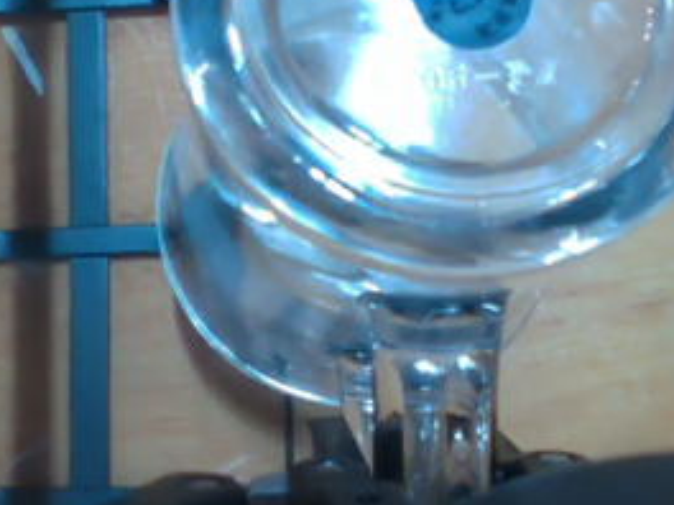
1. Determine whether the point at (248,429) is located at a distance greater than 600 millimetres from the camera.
No.
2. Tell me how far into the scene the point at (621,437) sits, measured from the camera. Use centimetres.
~35 centimetres.
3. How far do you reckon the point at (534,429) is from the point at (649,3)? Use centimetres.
~22 centimetres.
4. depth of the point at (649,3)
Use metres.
~0.15 metres.
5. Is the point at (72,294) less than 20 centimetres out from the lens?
No.
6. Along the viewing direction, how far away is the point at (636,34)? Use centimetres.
~15 centimetres.
